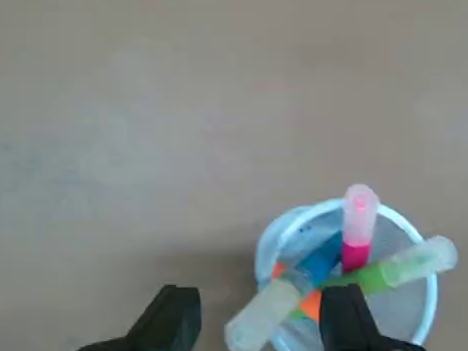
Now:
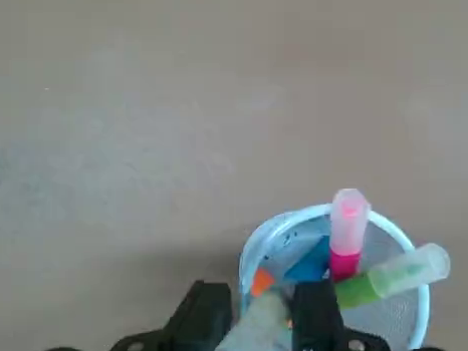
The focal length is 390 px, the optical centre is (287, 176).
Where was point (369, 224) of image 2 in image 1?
[379, 217]
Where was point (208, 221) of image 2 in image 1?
[222, 216]
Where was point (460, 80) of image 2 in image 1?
[464, 79]
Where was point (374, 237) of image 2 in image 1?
[384, 229]
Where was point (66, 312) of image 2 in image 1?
[88, 304]
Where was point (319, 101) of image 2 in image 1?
[328, 101]
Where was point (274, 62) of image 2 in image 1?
[284, 63]
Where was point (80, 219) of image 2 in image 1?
[100, 215]
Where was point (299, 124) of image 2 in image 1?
[309, 123]
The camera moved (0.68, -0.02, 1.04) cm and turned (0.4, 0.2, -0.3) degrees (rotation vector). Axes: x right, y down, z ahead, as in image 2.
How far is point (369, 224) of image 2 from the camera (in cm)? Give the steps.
Match in image 1: (379, 217)
Lens distortion: small
Corrected for the turn = (379, 217) rotated by (-0.4, -0.2, 0.3) degrees = (377, 220)
Disparity in x = 377 − 369 = 8 px, too small to triangulate
Depth by eye ≈ 18.3 cm
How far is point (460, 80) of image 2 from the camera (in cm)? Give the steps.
Match in image 1: (464, 79)
Lens distortion: small
Corrected for the turn = (464, 79) rotated by (-0.4, -0.2, 0.3) degrees = (463, 83)
Disparity in x = 463 − 460 = 3 px, too small to triangulate
Depth by eye ≈ 30.1 cm
